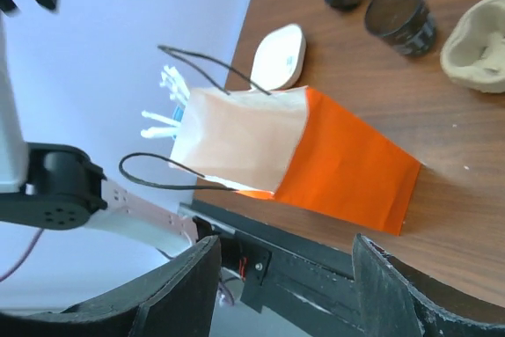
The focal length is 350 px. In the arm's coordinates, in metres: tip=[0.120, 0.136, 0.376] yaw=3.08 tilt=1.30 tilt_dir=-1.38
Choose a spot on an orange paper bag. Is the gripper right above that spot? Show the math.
Orange paper bag: pixel (290, 147)
Going straight down, the gripper lands at: (502, 289)
Gap right in the image ≈ -0.091 m
Gap up in the image ≈ 0.118 m
Image right, in the arm's axes = (cos(yaw), sin(yaw)) = (cos(3.08), sin(3.08)) = (-0.998, 0.062)
Image up, in the arm's axes = (-sin(yaw), cos(yaw)) = (-0.062, -0.998)
Move = gap right × image right + gap up × image up = -0.091 × (-0.998, 0.062) + 0.118 × (-0.062, -0.998) = (0.084, -0.123) m
New position = tip + move = (0.120, 0.136) + (0.084, -0.123) = (0.204, 0.013) m
Distance to move = √(0.084² + (-0.123)²) = 0.149 m
Lined up (within 0.02 m)? 0.149 ≥ 0.02, so no
